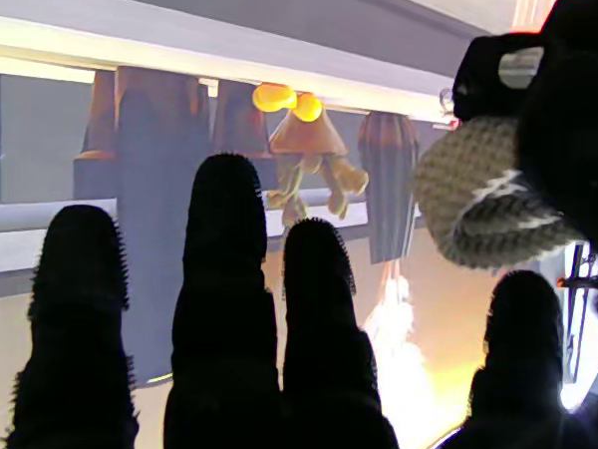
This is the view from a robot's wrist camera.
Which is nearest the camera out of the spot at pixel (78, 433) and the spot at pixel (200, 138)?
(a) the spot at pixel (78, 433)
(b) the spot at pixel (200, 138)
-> (a) the spot at pixel (78, 433)
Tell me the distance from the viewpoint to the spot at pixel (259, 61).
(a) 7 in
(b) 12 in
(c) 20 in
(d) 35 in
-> (c) 20 in
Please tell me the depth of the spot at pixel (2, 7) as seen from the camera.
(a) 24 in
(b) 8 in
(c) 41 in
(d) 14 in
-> (d) 14 in
